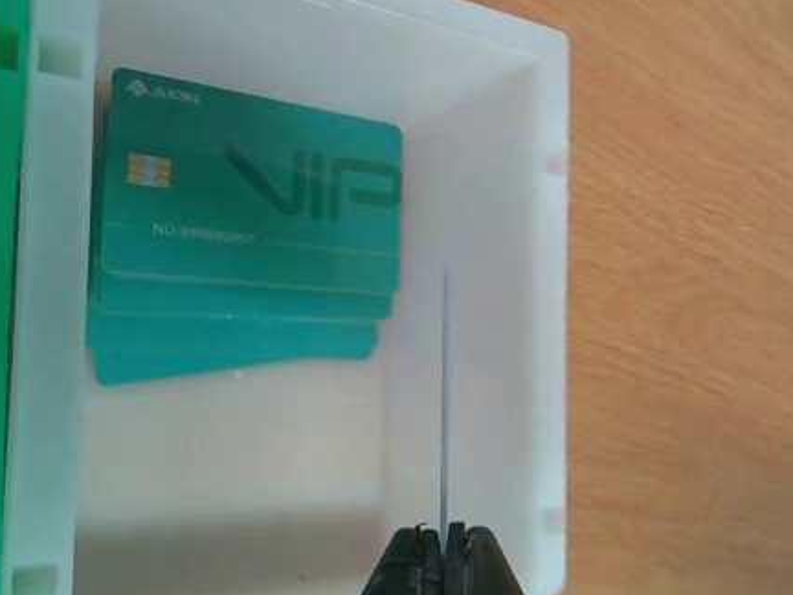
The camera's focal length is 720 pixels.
1. What would you say the width of the teal credit card seen at [230, 190] is?
a: 2.1 in
b: 0.7 in
c: 1.5 in
d: 1.0 in
a
2. Before I go further, how long is the teal credit card seen at [230, 190]?
a: 3.4 in
b: 16.8 in
c: 5.8 in
d: 9.8 in
a
3. What is the distance between the camera and the teal credit card seen at [230, 190]?
a: 17.8 in
b: 7.8 in
c: 11.8 in
b
4. From the camera, how far is the white bin?
a: 8.1 in
b: 4.1 in
a
